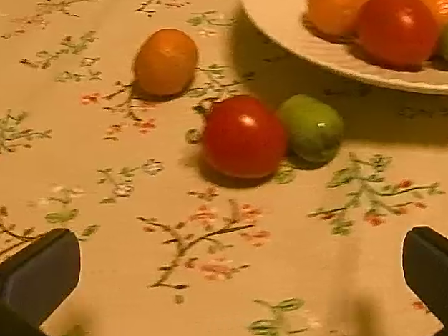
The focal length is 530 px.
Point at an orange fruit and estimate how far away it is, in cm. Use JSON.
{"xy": [165, 61], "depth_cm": 27.7}
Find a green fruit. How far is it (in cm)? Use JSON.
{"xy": [313, 126], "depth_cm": 23.3}
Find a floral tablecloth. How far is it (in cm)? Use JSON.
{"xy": [103, 196], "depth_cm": 24.2}
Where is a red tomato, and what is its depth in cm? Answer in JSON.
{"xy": [245, 136], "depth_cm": 22.5}
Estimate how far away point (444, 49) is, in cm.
24.4
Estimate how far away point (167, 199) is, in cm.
23.7
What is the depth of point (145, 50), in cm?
28.2
